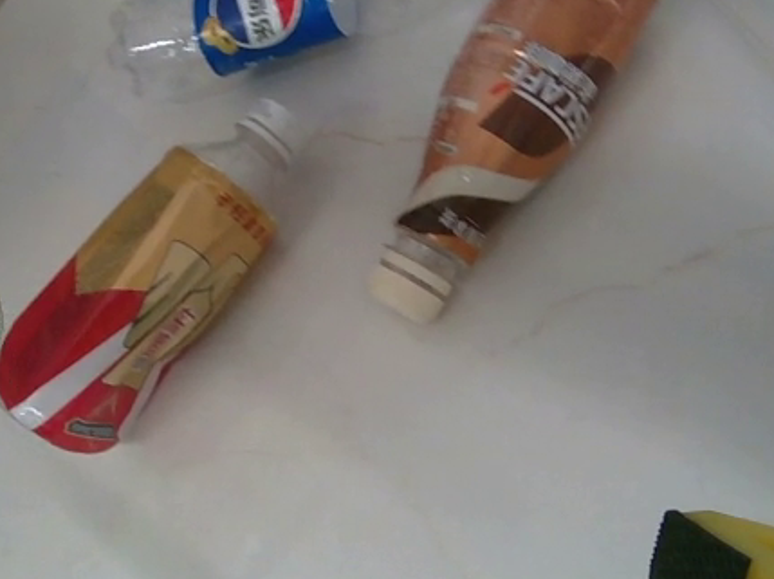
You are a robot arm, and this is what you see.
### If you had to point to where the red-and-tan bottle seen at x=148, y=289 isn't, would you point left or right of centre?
Right.

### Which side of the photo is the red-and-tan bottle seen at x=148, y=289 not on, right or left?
Right.

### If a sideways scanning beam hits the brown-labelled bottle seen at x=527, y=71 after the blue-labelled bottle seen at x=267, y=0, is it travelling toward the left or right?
Right.

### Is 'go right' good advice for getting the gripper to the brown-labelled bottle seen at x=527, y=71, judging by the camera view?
Yes.

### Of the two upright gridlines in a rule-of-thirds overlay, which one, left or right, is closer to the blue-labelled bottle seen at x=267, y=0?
Left.

